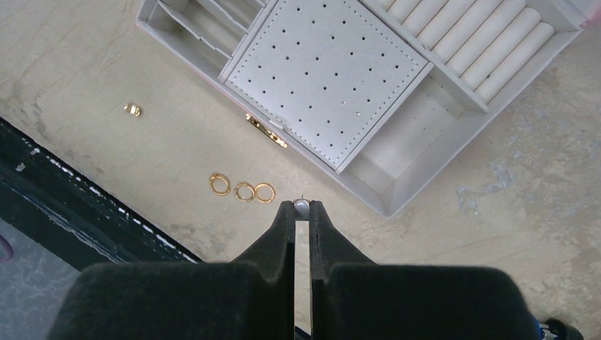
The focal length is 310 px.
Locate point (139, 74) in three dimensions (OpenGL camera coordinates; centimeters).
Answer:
(-16.2, 9.8, -29.7)

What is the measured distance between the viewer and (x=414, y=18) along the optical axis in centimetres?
19.8

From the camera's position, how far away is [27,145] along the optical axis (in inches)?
13.04

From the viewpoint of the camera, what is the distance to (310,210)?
0.417 feet

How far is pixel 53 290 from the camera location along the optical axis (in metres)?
0.39

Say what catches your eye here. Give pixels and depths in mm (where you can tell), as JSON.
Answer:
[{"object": "rings", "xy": [242, 190]}, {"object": "tiny grey bead stud", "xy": [301, 204], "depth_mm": 138}]

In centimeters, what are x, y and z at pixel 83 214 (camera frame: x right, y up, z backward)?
(-25.7, -4.5, -35.1)

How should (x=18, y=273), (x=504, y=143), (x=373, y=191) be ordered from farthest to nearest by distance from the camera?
1. (x=18, y=273)
2. (x=504, y=143)
3. (x=373, y=191)

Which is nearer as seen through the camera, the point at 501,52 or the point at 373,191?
the point at 501,52

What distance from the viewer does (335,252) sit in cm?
8.5

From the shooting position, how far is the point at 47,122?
324mm

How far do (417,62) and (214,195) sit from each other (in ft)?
0.78

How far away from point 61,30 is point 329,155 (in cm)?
28.8

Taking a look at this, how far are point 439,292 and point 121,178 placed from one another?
1.226 feet

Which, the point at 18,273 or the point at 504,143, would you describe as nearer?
the point at 504,143

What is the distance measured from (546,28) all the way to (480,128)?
73 millimetres

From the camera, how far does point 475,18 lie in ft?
0.64

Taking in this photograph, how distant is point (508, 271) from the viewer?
324mm
